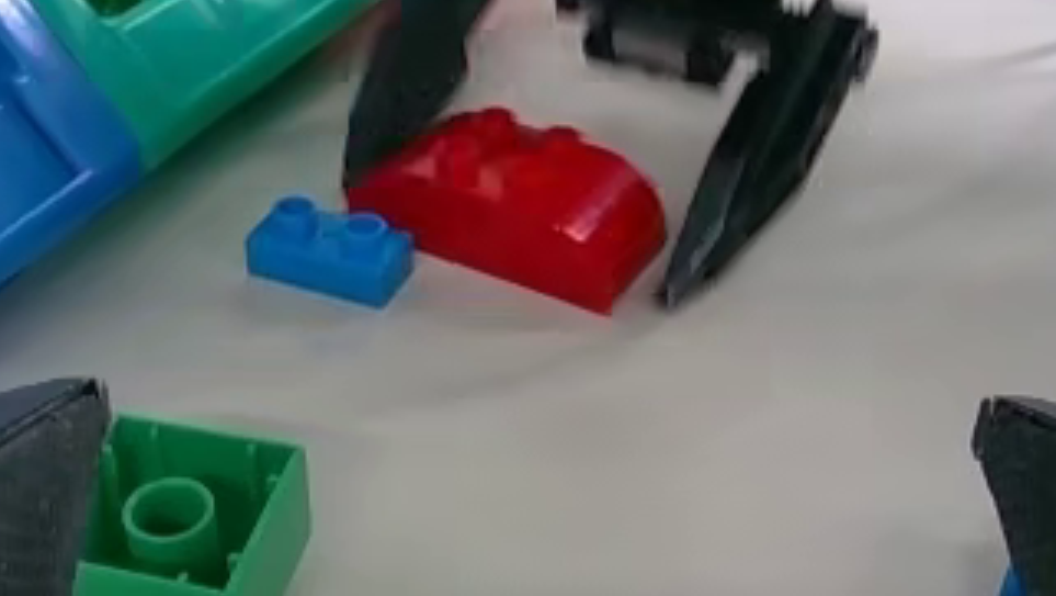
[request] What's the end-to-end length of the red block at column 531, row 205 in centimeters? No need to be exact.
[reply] 6 centimetres.
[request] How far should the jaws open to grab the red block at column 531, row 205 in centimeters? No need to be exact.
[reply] It measures about 3 centimetres.
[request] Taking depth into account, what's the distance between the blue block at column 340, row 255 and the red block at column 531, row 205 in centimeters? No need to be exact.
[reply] Just about 4 centimetres.
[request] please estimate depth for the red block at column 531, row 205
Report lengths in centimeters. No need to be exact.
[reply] About 26 centimetres.
